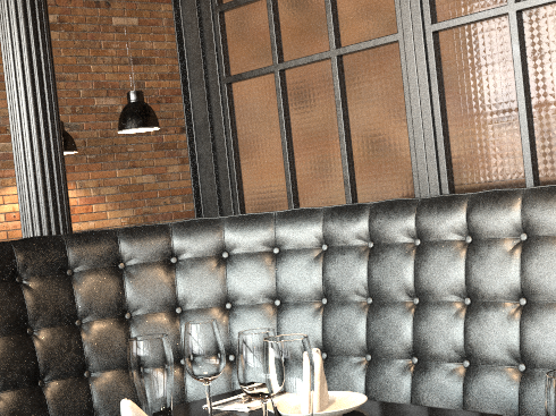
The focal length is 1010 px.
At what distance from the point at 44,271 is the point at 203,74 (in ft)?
4.43

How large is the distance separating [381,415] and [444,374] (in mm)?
717

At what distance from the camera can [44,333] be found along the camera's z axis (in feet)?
10.7

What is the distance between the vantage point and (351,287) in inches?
125

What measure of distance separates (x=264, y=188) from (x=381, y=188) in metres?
0.62

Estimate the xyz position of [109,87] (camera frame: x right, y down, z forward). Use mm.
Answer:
(-1502, -1073, 8896)

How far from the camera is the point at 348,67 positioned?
3.77 m

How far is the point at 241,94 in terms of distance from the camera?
13.8 ft

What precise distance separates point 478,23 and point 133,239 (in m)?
1.35

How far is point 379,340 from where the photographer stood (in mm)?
3070

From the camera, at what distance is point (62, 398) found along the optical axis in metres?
3.22

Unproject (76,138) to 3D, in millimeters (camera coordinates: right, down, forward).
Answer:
(-1749, -602, 8640)

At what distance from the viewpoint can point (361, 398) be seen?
2.34 m

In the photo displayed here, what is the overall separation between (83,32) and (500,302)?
667 centimetres

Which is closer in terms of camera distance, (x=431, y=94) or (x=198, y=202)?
(x=431, y=94)

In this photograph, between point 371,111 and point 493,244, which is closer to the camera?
point 493,244

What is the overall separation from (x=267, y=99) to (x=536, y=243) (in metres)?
1.64

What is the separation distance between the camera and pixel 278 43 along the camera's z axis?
13.2 ft

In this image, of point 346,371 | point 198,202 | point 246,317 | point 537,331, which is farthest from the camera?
point 198,202

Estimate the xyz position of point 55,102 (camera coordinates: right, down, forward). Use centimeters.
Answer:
(-88, -42, 390)

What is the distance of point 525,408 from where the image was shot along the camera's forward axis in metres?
2.69

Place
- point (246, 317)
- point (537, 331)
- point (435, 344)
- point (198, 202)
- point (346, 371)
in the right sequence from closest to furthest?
point (537, 331), point (435, 344), point (346, 371), point (246, 317), point (198, 202)

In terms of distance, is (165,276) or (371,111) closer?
(165,276)
